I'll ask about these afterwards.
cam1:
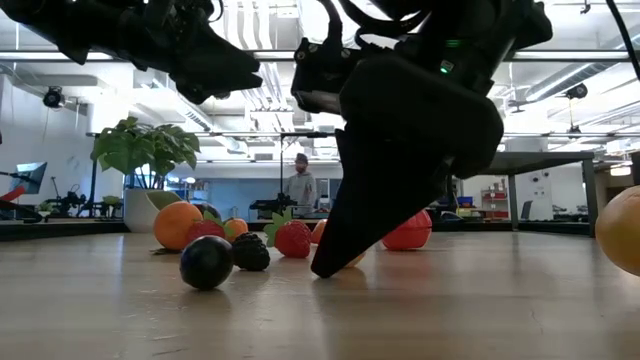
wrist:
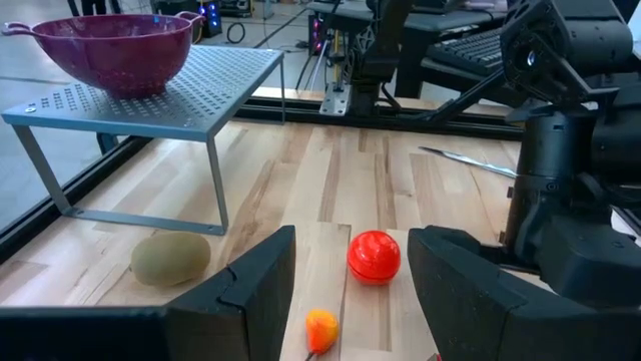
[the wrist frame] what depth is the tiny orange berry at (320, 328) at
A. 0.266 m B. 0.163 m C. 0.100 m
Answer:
A.
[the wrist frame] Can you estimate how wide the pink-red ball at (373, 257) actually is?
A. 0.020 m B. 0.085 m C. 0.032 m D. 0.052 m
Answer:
D.
